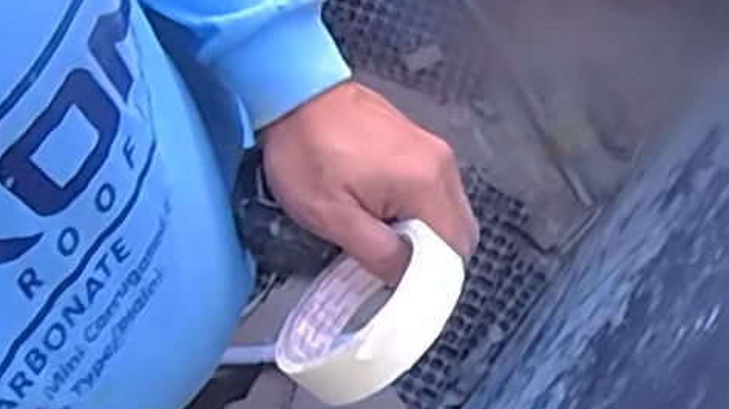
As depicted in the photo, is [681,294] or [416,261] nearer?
[416,261]

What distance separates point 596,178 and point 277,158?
1.099 meters

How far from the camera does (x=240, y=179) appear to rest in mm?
504

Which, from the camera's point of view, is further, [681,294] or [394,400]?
[394,400]

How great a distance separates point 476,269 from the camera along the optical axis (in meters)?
1.446

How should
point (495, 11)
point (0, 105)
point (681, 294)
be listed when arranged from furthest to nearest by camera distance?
point (495, 11), point (681, 294), point (0, 105)

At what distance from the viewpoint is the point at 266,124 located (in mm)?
466

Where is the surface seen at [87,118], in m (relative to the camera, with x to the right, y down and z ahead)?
(-0.086, -0.027, 0.301)

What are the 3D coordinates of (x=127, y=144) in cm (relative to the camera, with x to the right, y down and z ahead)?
(-8.0, -2.0, 32.7)

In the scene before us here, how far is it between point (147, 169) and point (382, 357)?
129 millimetres

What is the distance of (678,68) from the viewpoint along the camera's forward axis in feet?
4.747

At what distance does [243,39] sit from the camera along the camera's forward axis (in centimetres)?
44.9

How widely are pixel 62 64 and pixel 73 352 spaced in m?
0.113

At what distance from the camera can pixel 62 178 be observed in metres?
0.302

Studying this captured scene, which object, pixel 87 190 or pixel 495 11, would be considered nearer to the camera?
pixel 87 190

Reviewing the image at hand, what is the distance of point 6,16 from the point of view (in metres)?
0.259

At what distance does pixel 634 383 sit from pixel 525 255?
29.54 inches

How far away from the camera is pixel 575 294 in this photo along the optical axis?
1260 millimetres

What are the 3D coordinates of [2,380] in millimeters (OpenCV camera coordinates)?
(-119, 58, 323)

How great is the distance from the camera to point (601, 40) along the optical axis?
4.879 feet

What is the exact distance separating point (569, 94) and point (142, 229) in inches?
48.36

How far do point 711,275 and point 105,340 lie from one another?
548mm

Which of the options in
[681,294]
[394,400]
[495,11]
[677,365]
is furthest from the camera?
[495,11]
